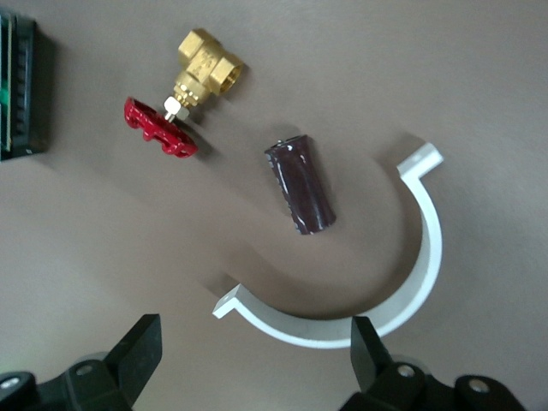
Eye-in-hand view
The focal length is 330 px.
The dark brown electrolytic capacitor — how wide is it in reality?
2.5 cm.
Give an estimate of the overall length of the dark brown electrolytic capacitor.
6.3 cm.
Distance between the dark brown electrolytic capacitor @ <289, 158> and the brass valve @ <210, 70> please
7.2 cm.
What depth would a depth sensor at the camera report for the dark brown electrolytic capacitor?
21.5 cm.
